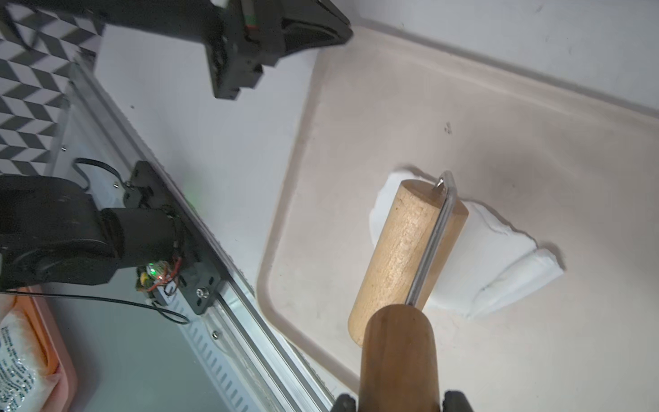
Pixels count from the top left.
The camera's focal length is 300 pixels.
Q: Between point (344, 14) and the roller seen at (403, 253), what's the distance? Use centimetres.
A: 21.7
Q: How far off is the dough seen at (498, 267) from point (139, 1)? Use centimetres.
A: 26.8
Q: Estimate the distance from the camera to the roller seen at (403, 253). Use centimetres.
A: 15.3
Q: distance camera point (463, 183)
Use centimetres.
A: 22.0
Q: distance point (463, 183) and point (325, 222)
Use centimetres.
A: 13.0
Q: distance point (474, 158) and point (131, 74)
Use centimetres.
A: 46.3
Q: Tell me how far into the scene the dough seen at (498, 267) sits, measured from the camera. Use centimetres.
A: 20.6
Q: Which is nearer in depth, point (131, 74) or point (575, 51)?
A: point (575, 51)
